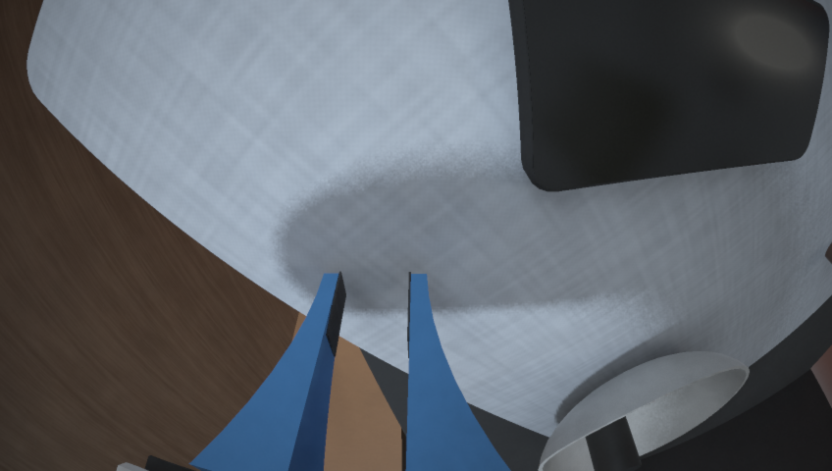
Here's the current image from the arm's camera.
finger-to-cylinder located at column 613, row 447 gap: 19.9 centimeters
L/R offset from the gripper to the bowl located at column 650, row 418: right: 22.5 centimeters
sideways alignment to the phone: right: 8.9 centimeters
